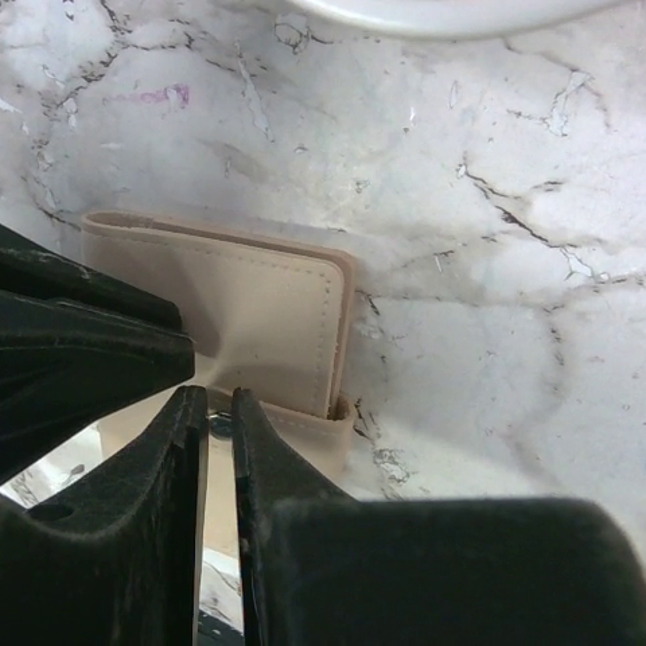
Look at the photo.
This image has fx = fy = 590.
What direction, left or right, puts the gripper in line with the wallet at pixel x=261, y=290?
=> Right
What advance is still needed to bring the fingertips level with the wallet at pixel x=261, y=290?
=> 20 mm
